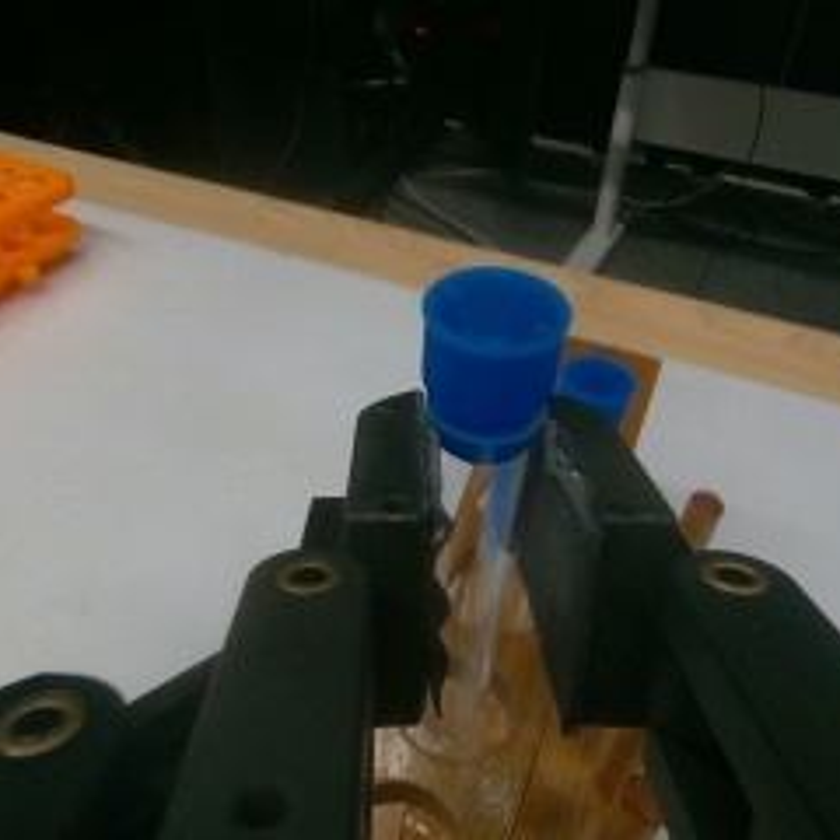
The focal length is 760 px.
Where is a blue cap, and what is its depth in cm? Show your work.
Pixel: (498, 313)
Edges: (497, 267), (497, 460)
Size in the image = 460 − 267 = 193 px
Actual size ≈ 2.0 cm
Depth = focal length × actual size / size in the image = 760 × 2.0 / 193 = 7.9 cm
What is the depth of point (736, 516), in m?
0.30
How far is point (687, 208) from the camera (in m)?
1.90
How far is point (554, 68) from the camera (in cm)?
192.0
